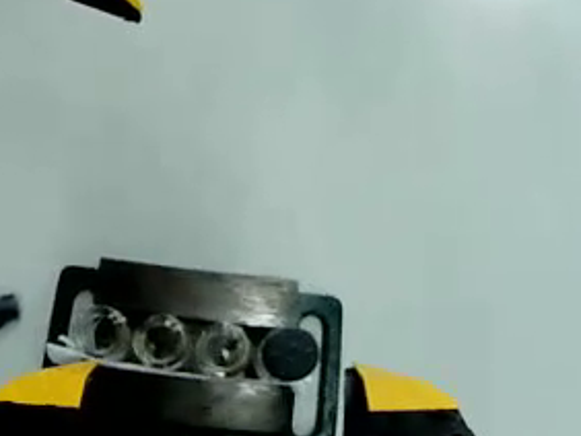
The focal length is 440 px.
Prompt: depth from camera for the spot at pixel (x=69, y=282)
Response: About 19.3 cm from the camera.

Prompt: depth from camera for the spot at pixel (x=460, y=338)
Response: About 22.5 cm from the camera.

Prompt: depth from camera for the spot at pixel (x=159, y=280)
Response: About 16.5 cm from the camera.

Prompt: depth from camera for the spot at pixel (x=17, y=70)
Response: About 23.3 cm from the camera.

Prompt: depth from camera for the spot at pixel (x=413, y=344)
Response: About 21.9 cm from the camera.

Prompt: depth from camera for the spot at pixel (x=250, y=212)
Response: About 22.9 cm from the camera.

